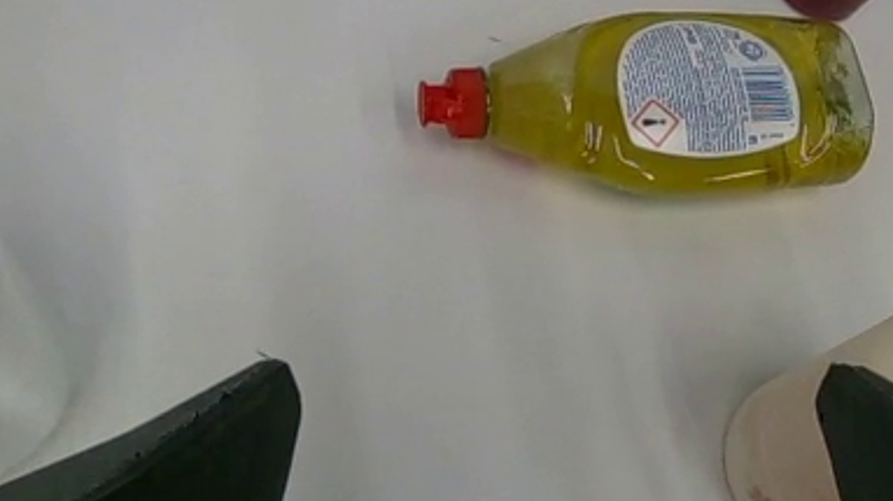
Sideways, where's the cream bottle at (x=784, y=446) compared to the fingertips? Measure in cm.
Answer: 8.0 centimeters right
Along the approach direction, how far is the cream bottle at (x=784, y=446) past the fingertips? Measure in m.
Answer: approx. 0.089 meters
